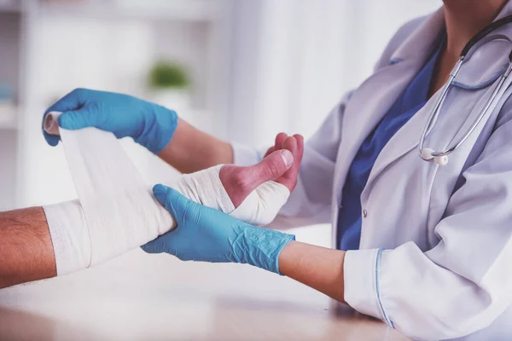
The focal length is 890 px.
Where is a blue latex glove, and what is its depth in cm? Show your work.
Pixel: (214, 234)
Endpoints: (154, 195), (277, 253)
Size in the image = √((277 - 154)² + (253 - 195)²) = 136 px
Real size ≈ 18.2 cm
Depth = focal length × real size / size in the image = 890 × 18.2 / 136 = 119.1 cm
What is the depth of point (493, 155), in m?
1.139
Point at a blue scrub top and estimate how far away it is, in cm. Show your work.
Pixel: (375, 148)
Endpoints: (337, 245), (443, 34)
Size in the image = √((443 - 337)² + (245 - 34)²) = 236 px
Real size ≈ 37.2 cm
Depth = focal length × real size / size in the image = 890 × 37.2 / 236 = 140.3 cm
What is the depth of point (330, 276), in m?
1.147
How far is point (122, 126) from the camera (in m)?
1.420
